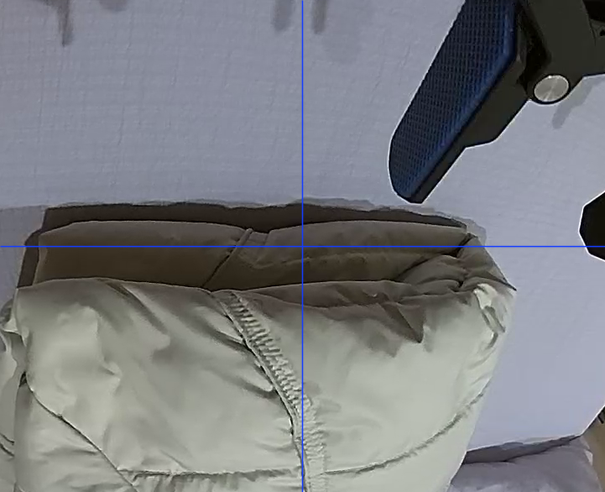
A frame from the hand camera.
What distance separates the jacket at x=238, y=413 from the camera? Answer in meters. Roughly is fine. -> Approximately 0.20 metres.
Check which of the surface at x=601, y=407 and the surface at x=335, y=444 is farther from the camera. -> The farther one is the surface at x=601, y=407.
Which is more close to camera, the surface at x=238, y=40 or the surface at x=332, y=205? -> The surface at x=238, y=40 is closest.
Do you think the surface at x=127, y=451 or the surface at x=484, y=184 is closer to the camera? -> The surface at x=127, y=451, by the look of it.
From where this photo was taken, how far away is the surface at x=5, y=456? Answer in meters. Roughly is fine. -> Maybe 0.21 metres.
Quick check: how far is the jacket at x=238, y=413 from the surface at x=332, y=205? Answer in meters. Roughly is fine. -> Roughly 0.13 metres in a straight line.
